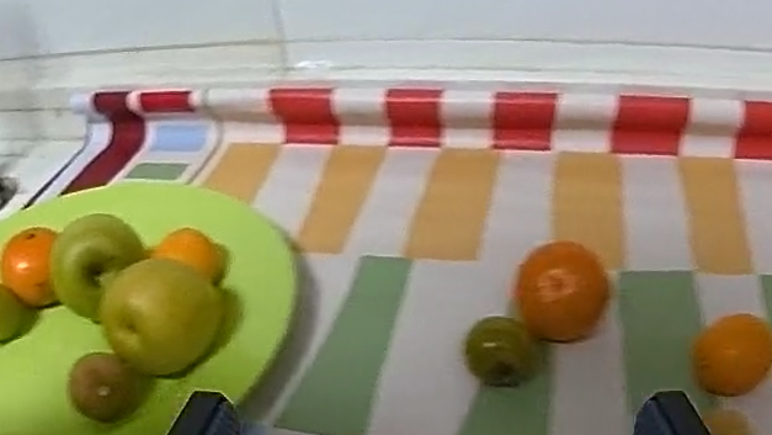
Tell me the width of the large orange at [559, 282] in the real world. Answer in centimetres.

My estimate is 3.9 centimetres.

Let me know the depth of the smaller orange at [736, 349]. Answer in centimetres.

I'd say 27.5 centimetres.

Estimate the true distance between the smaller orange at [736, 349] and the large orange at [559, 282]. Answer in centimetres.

Close to 7.7 centimetres.

